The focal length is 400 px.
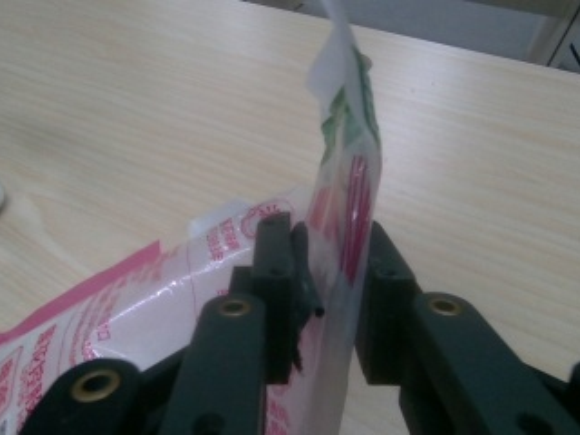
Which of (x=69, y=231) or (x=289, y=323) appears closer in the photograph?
(x=289, y=323)

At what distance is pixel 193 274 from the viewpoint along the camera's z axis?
0.12 metres

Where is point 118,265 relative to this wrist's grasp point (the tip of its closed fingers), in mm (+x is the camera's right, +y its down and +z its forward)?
(-97, 19, 94)

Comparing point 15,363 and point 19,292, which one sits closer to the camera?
point 15,363

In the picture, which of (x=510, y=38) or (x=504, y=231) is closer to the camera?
(x=504, y=231)

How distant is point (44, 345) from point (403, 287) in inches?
4.81

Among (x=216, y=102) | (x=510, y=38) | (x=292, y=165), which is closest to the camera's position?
(x=292, y=165)

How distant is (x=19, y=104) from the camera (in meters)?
0.31

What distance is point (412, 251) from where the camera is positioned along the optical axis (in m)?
0.22

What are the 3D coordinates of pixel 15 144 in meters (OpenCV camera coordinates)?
(-0.197, -0.053, 0.274)

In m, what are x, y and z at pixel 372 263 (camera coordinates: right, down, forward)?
(0.016, 0.009, 0.079)

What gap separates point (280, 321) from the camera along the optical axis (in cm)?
7.5

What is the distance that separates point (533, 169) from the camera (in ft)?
0.89

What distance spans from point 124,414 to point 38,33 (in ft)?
1.53

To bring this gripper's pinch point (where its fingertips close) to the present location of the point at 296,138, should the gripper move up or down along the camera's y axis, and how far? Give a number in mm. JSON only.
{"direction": "up", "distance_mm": 64}

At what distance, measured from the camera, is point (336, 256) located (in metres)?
0.08

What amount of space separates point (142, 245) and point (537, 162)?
266 mm

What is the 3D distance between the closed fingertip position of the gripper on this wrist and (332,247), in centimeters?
2.7

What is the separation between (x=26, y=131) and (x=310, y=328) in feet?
0.98

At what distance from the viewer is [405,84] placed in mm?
342

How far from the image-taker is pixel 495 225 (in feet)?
0.77

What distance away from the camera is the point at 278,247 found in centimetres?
8.8

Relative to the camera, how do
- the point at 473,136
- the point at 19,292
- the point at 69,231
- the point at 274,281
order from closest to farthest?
the point at 274,281 < the point at 19,292 < the point at 69,231 < the point at 473,136

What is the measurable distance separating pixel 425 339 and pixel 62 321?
0.12m

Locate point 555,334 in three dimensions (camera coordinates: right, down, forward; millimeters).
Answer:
(127, 56, 191)

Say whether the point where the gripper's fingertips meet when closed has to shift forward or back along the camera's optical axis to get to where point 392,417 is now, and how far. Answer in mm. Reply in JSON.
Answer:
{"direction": "forward", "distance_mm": 51}

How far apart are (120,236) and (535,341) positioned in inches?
8.68
